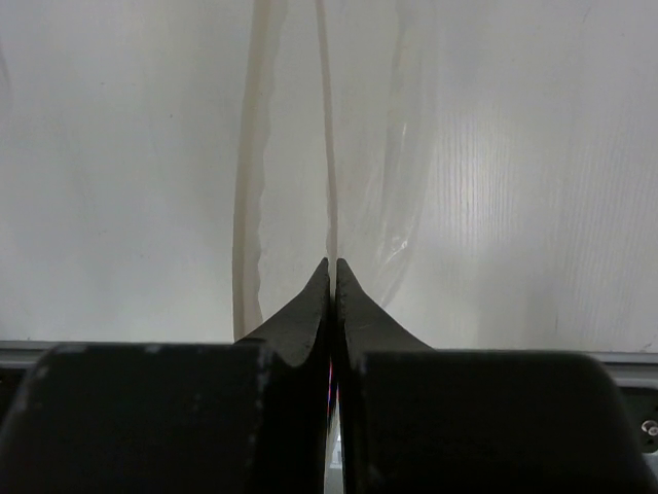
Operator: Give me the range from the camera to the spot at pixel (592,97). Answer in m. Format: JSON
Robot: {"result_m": 0.345}
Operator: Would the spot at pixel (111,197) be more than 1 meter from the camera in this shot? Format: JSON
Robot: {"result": false}
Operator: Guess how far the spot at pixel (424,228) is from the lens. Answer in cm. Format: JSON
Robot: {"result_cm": 38.0}
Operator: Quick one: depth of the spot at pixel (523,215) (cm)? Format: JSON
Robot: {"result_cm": 37.0}
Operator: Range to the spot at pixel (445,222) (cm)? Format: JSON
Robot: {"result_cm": 37.7}
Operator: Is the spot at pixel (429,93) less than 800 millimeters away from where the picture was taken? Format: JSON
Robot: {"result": true}
